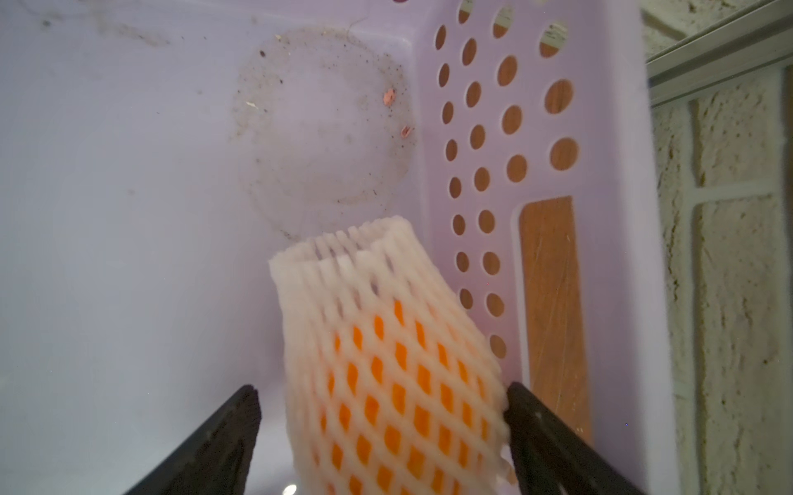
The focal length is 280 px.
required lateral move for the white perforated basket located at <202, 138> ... left
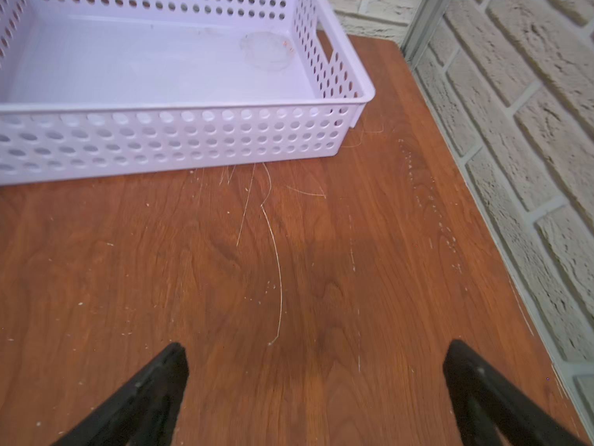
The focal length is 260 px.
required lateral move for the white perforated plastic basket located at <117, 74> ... left
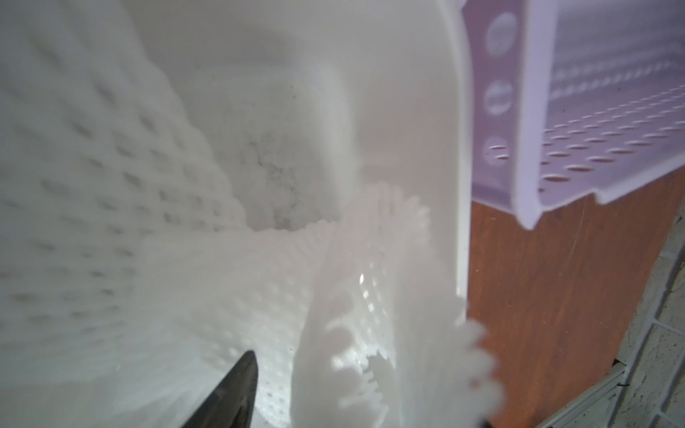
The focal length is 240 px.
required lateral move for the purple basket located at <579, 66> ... right
